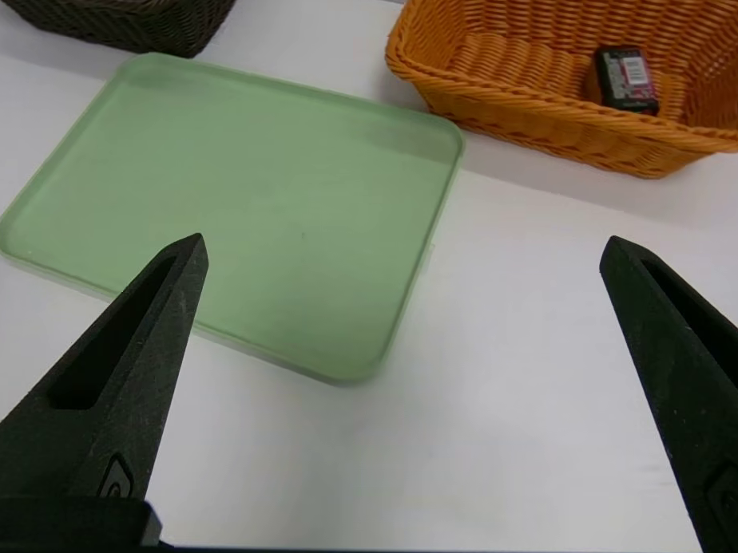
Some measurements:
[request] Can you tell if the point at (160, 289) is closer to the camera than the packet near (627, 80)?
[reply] yes
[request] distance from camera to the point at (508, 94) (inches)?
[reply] 15.7 inches
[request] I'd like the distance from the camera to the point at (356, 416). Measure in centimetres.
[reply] 37.9 centimetres
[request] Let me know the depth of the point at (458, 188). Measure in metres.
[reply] 0.468 metres
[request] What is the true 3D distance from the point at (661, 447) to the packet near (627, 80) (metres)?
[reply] 0.295 metres
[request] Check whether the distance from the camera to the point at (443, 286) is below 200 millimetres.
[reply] no
